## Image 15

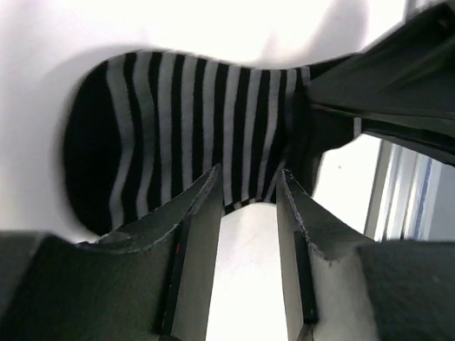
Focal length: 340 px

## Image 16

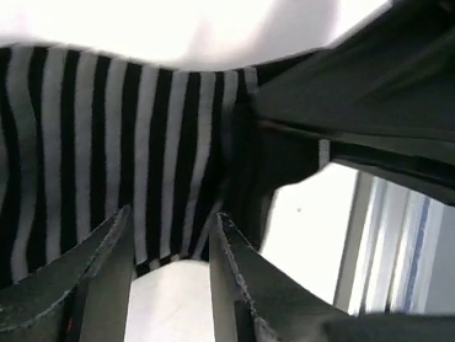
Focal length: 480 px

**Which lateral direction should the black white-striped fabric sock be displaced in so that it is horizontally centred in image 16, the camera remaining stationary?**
right

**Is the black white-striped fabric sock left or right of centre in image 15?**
left

